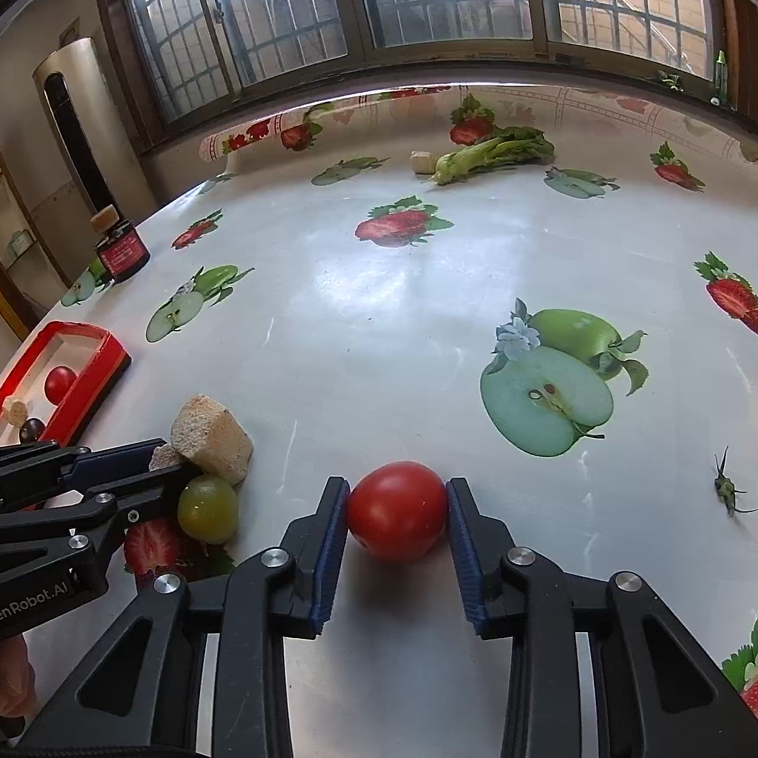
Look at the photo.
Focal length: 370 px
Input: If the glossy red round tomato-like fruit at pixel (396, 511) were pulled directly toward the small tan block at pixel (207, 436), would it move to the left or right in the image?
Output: Left
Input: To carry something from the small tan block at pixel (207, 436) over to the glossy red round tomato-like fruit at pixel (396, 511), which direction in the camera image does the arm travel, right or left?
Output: Right
